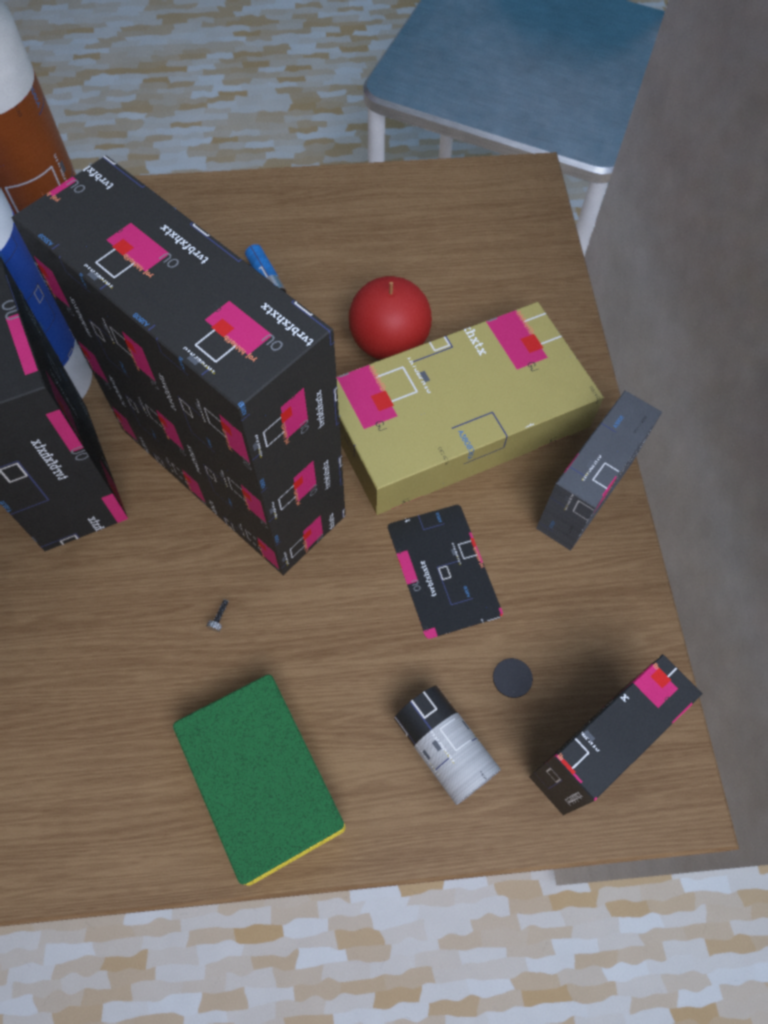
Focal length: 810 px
| pixel <255, 625> depth (from camera) | 0.529m |
| est. distance the battery seen at <263, 265> to the coin seen at <512, 678> | 0.370m |
| the box seen at <461, 406> ↔ pixel <43, 543> distance | 0.294m |
| the coin seen at <512, 678> camera depth | 0.514m |
| lens-to-pixel <28, 1007> distance | 1.145m |
| distance between pixel <136, 106> and pixel <552, 387> | 1.782m |
| range to the battery seen at <263, 265> | 0.642m |
| line length pixel <3, 138> to pixel <112, 510> | 0.251m |
